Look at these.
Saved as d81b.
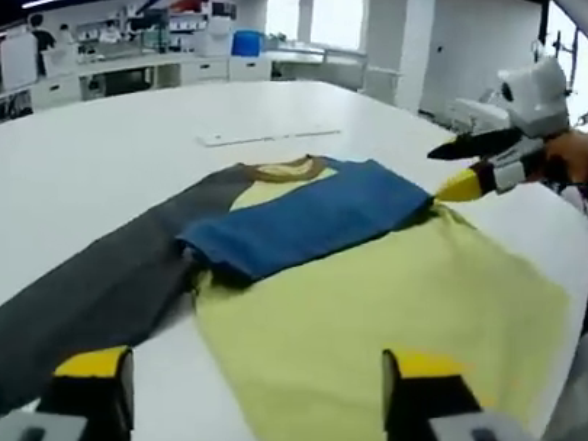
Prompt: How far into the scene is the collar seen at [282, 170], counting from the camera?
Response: Roughly 42.1 cm.

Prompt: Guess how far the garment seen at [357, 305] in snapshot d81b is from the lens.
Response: Roughly 24.2 cm.

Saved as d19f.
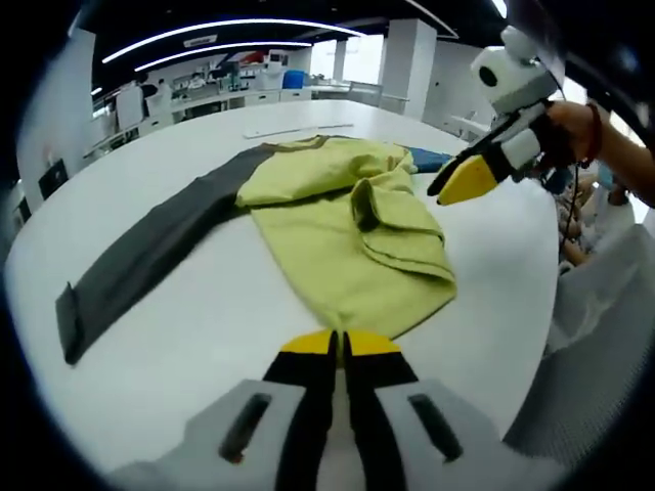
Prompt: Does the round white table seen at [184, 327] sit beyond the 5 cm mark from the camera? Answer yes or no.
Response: Yes.

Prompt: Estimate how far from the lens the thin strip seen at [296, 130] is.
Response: Roughly 46.2 cm.

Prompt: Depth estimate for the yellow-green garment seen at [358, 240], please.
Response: Roughly 18.2 cm.

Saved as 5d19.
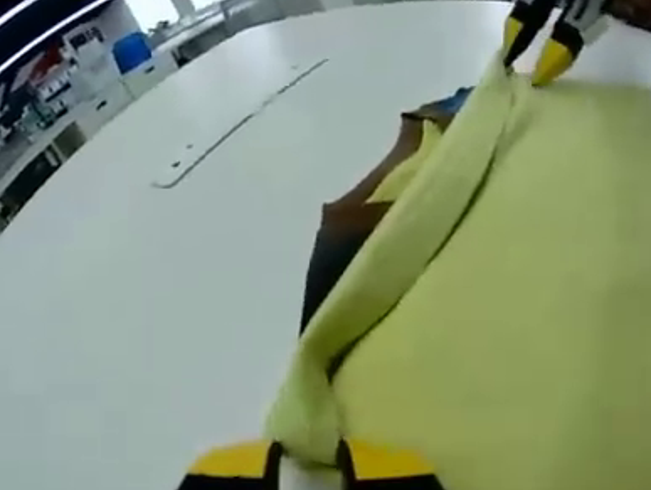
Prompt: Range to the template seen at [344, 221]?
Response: Roughly 20.8 cm.

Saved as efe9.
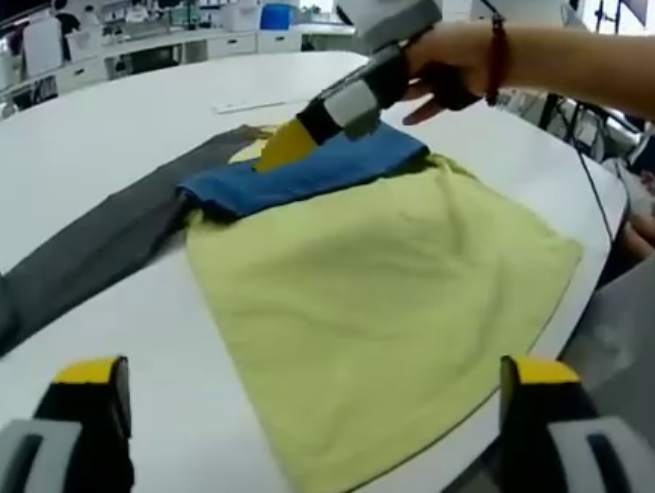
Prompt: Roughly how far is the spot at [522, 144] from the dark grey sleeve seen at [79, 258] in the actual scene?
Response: Roughly 73.9 cm.

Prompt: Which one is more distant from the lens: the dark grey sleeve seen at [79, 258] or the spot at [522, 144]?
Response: The spot at [522, 144].

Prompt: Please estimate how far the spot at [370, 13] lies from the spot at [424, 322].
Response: Roughly 22.8 cm.

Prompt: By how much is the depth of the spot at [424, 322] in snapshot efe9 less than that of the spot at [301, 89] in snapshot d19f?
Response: 179.9 cm.

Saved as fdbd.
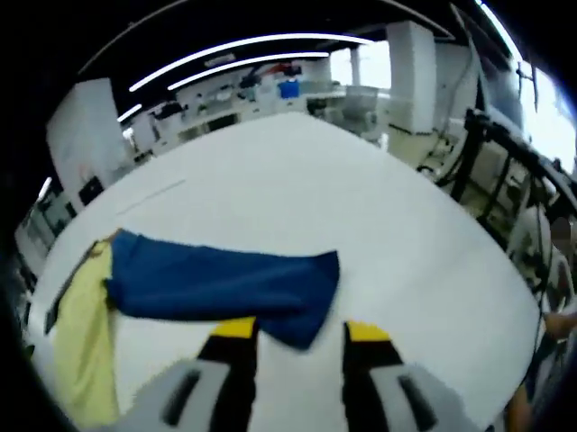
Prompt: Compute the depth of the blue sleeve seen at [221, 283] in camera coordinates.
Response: Roughly 16.1 cm.

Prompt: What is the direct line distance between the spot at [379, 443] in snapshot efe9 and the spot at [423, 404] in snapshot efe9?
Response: Roughly 3.7 cm.

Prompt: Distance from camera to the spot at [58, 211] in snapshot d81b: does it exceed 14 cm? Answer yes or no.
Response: Yes.

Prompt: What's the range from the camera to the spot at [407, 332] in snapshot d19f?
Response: Roughly 12.7 cm.

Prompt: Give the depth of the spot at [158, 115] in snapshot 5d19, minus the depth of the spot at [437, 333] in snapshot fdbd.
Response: 45.2 cm.

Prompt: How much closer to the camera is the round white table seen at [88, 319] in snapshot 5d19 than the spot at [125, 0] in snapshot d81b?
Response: 391.2 cm.

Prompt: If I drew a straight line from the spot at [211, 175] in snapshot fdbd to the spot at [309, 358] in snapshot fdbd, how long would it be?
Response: Roughly 37.1 cm.

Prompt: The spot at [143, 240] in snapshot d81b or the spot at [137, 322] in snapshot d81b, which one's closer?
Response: The spot at [137, 322] in snapshot d81b.

